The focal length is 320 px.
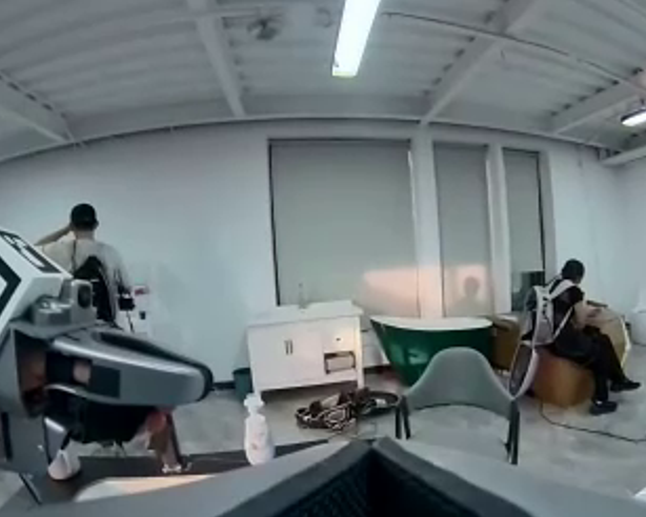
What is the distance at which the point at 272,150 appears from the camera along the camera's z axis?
342.0cm

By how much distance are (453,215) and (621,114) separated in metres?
2.43

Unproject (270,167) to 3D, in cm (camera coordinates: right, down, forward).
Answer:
(-57.2, -98.3, 340.6)

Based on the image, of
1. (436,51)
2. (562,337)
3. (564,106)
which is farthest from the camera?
(564,106)

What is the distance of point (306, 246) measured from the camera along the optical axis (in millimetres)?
3393

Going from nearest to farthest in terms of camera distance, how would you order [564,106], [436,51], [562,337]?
[562,337], [436,51], [564,106]

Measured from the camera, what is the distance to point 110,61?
86.72 inches

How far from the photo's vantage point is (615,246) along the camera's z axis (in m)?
3.37

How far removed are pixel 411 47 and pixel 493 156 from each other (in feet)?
6.05

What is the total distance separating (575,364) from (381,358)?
1.92 m

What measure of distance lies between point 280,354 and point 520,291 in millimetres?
3035

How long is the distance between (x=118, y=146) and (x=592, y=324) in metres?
4.86

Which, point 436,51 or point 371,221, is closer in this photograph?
point 436,51

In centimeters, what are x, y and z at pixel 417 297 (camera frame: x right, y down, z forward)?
(106.0, 43.3, 344.4)

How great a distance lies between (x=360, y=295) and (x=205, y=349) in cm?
173.5

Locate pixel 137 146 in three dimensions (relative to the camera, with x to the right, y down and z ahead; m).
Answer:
(-2.030, -1.235, 3.242)

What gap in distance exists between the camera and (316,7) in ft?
6.04

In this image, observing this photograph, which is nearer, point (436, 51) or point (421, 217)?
point (436, 51)

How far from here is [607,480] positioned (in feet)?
3.35

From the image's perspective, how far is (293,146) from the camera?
11.284ft

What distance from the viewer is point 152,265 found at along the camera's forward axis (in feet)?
10.45

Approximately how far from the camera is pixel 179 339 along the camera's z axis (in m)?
3.15
